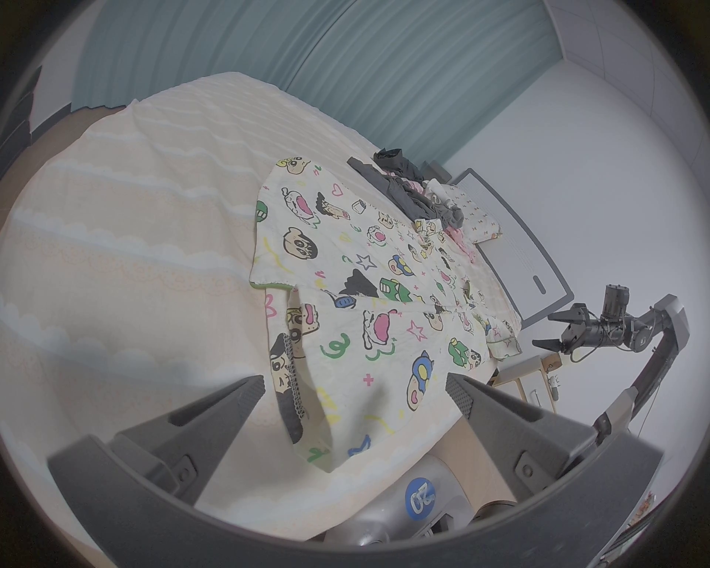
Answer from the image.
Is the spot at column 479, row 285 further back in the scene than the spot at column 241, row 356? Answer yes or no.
yes
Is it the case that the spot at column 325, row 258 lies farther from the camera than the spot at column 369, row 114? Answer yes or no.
no
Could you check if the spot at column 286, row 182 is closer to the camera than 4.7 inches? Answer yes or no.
no
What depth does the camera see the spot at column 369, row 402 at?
4.2 inches
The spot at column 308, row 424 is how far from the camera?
3.9 inches
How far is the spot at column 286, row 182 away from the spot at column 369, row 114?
60.5 inches
